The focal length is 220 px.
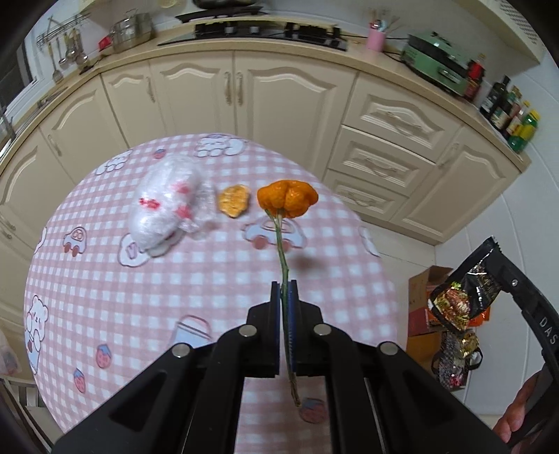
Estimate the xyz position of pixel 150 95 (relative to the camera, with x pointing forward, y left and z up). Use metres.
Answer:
(0.693, 0.600, 0.630)

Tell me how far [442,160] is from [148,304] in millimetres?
938

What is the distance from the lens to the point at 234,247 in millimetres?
226

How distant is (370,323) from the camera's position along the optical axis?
19.5cm

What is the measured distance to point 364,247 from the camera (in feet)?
0.781

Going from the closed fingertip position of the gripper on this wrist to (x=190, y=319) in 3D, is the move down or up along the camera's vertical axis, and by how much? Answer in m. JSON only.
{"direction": "down", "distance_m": 0.049}

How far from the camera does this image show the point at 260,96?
0.649 metres

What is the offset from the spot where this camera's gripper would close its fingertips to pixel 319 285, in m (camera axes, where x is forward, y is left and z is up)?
(0.082, -0.039, -0.018)

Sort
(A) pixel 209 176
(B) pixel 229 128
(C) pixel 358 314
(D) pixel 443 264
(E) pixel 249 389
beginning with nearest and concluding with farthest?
(E) pixel 249 389, (C) pixel 358 314, (A) pixel 209 176, (B) pixel 229 128, (D) pixel 443 264

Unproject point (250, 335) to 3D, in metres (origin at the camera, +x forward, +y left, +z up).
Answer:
(0.070, 0.011, -0.036)

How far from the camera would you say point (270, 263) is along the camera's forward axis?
221 mm

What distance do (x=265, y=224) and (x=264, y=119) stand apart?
0.654 m

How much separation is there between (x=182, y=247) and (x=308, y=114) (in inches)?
25.94

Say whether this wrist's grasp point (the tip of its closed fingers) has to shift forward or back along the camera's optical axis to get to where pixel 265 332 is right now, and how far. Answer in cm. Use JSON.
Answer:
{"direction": "back", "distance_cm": 5.5}

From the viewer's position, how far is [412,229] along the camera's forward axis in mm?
1018

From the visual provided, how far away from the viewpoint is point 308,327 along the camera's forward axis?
77mm

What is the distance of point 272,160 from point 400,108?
0.551 m

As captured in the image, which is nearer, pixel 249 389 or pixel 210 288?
pixel 249 389

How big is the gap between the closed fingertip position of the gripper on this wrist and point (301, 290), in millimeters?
85

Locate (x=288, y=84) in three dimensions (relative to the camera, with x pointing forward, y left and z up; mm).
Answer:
(586, -23, 493)

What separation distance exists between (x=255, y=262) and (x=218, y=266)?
0.126 ft

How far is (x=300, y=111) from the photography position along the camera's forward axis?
668 mm

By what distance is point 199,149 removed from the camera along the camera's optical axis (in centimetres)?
29.5

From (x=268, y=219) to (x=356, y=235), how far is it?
4.15 inches

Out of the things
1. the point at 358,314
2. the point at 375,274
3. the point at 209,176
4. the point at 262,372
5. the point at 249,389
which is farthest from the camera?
the point at 209,176

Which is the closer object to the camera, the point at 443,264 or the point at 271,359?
the point at 271,359

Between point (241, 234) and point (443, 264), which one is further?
point (443, 264)
